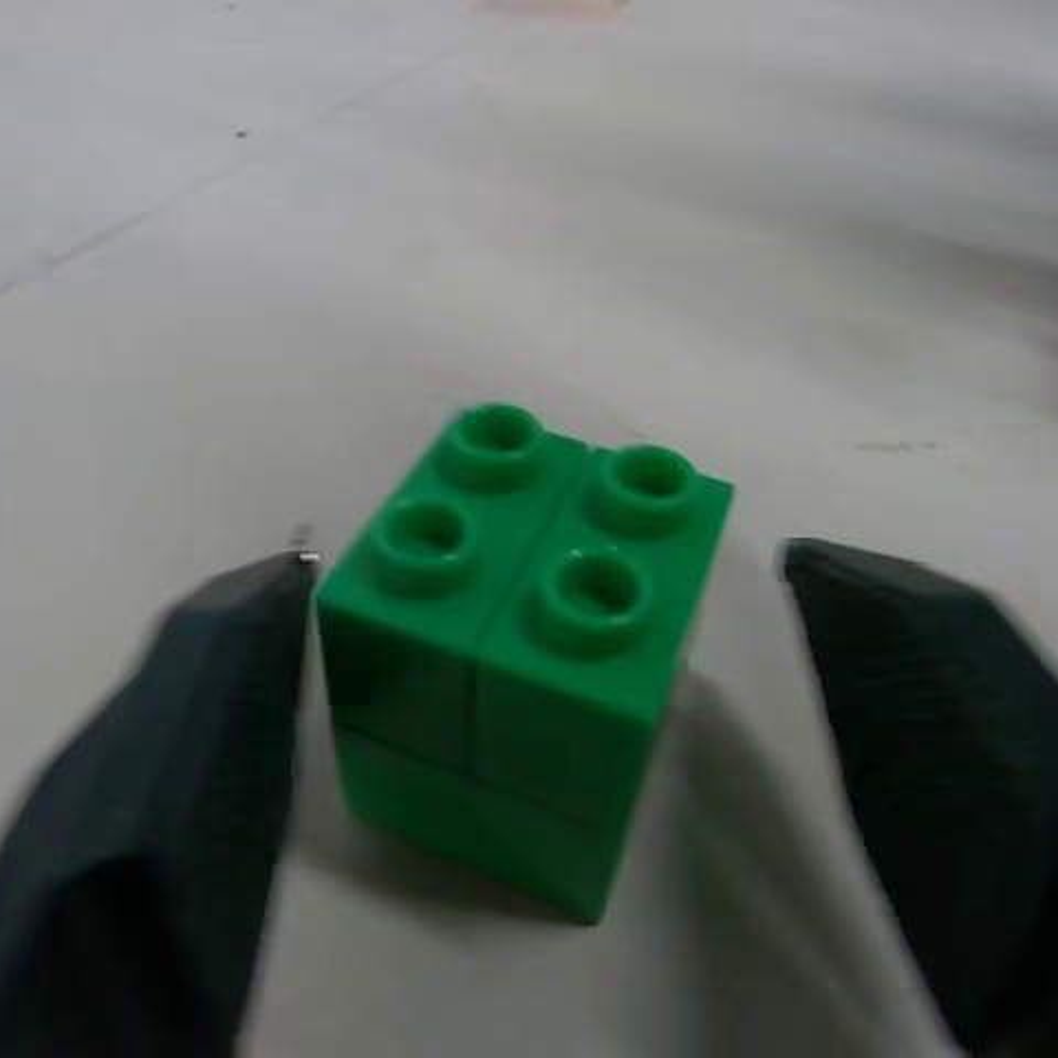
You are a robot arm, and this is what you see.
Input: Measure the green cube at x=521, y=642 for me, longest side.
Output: 2.0 inches
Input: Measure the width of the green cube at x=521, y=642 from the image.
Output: 1.4 inches
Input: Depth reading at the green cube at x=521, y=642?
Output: 3.1 inches
